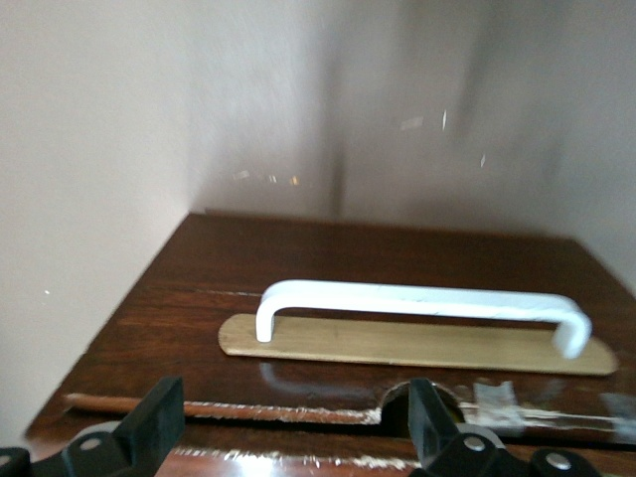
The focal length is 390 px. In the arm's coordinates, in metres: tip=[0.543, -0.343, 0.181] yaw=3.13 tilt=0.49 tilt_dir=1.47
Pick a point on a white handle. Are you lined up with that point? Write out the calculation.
White handle: at (290, 293)
Where the gripper would land: (303, 333)
Offset right in the picture ~ -0.004 m
Offset up in the picture ~ 0.026 m
Picture right, in the arm's axes = (cos(yaw), sin(yaw)) = (cos(3.13), sin(3.13)) = (-1.000, 0.012)
Picture up, in the arm's axes = (-sin(yaw), cos(yaw)) = (-0.012, -1.000)
Move = offset right * picture right + offset up * picture up = -0.004 * (-1.000, 0.012) + 0.026 * (-0.012, -1.000) = (0.004, -0.026) m
New position = tip + move = (0.543, -0.343) + (0.004, -0.026) = (0.547, -0.369) m
Length of the move = sqrt(0.004**2 + (-0.026)**2) = 0.026 m
Lined up (within 0.02 m)? 0.026 >= 0.02, so no
